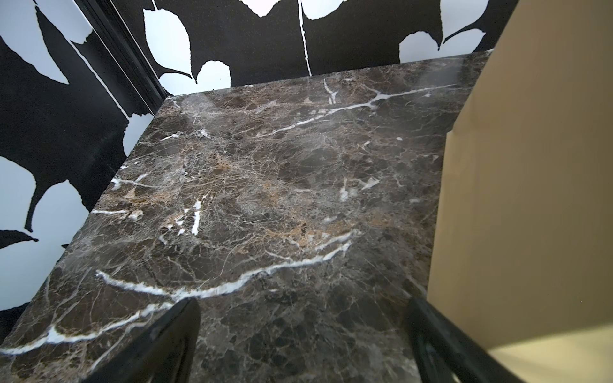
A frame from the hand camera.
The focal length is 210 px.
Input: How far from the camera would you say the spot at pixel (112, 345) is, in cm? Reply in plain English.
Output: From the lens, the spot at pixel (112, 345) is about 16 cm away.
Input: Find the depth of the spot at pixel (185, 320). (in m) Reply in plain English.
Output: In this image, the depth of the spot at pixel (185, 320) is roughly 0.08 m.
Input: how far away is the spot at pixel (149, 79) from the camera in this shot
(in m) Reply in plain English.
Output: In camera coordinates, the spot at pixel (149, 79) has a depth of 0.40 m.
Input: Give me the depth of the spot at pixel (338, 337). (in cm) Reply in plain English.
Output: The camera sees the spot at pixel (338, 337) at a depth of 14 cm.
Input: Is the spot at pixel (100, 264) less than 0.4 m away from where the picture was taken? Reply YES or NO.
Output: YES
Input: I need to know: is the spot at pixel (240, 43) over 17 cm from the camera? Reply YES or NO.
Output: YES
